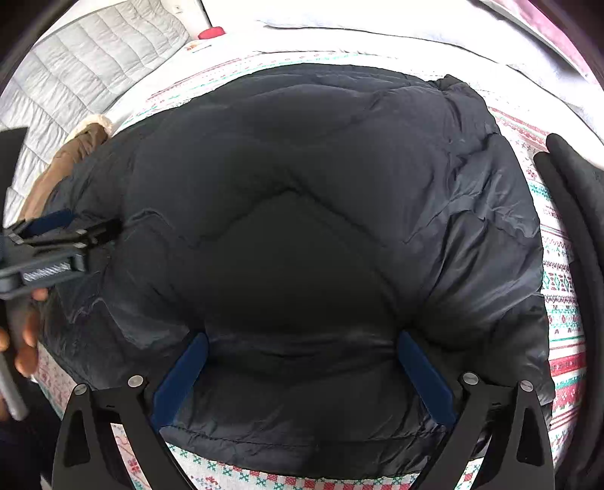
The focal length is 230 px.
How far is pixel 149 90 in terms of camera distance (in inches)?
20.26

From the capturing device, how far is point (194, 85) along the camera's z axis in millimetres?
379
